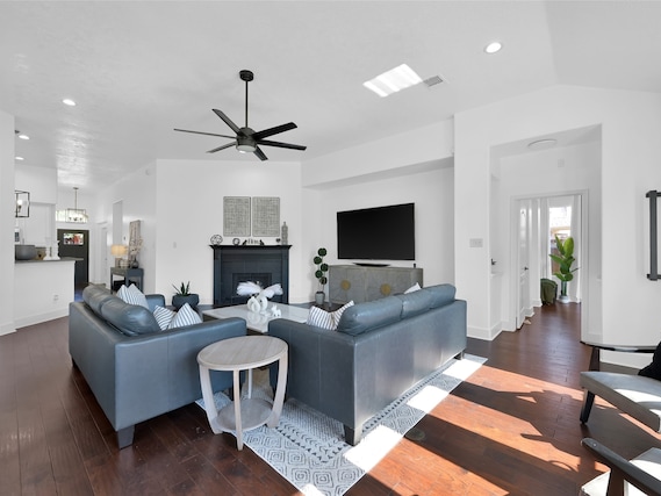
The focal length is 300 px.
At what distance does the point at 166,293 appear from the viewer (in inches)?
245

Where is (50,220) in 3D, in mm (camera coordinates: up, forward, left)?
(655, 7264, 6589)

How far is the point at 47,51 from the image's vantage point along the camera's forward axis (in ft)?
9.51

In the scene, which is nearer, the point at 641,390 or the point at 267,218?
the point at 641,390

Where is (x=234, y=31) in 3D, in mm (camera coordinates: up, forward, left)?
(1849, 2616, 823)

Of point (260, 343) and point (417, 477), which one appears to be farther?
point (260, 343)

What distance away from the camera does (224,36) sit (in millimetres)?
2672

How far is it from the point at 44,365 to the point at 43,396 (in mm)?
911

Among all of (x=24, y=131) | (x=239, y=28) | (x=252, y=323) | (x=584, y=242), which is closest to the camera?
(x=239, y=28)

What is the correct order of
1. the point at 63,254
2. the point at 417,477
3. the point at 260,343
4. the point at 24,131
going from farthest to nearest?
the point at 63,254 → the point at 24,131 → the point at 260,343 → the point at 417,477

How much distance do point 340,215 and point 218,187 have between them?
2.63 meters

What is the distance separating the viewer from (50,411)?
7.71 ft

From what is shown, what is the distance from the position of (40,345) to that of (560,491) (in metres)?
5.38

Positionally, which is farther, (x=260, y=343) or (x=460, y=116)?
(x=460, y=116)

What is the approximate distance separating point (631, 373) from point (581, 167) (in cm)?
249

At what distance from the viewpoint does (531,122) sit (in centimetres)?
361

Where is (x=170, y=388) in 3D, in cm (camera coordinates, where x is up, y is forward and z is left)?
(-95, 207, 108)

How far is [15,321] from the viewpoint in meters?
4.65

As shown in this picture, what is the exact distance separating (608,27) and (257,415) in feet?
13.0

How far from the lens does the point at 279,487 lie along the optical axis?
5.22ft

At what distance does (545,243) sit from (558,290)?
1155mm

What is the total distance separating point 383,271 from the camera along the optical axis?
222 inches

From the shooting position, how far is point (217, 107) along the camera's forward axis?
13.2 feet
